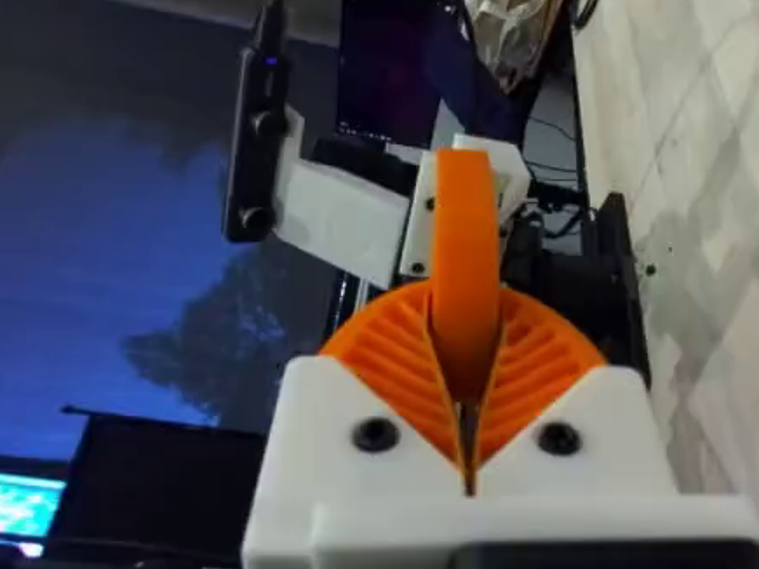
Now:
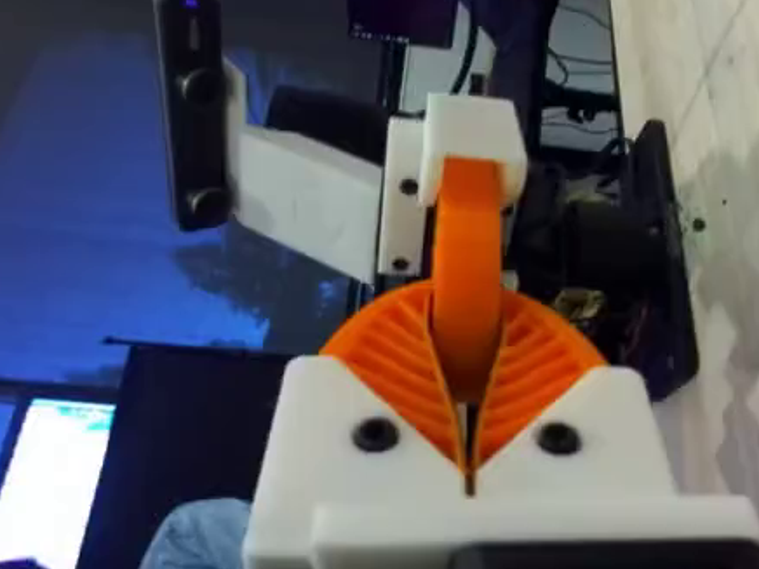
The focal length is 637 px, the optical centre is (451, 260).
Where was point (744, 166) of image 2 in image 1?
[685, 221]
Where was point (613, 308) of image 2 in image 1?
hidden
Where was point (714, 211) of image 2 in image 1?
[663, 258]
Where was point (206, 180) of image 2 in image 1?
[255, 200]
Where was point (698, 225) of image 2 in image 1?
[650, 270]
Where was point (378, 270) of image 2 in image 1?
[398, 276]
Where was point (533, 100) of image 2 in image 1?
hidden
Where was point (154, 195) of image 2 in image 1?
[129, 269]
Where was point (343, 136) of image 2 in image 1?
[370, 176]
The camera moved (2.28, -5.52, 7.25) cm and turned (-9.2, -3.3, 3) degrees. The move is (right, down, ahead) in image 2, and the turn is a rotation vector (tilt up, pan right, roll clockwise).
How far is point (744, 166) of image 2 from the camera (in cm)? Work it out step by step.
Same point in image 1: (685, 221)
Lens distortion: small
Without the rotation = (685, 221) rotated by (9.2, 3.3, -3) degrees = (729, 100)
Parallax in y = 100 − 166 = -66 px
Pixels from centre = 100 − 260 = -160 px
Depth = (focal length × move down − pixels from centre × move ahead) / parallax = (637 × (-5.52) − (-160) × 7.25) / (-66) = (-3516.24 − (-1160)) / (-66) = -2356.24 / (-66) = 35.7 cm
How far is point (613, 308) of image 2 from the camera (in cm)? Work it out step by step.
Same point in image 1: hidden, so can't triangulate
Depth by eye ≈ 47.5 cm
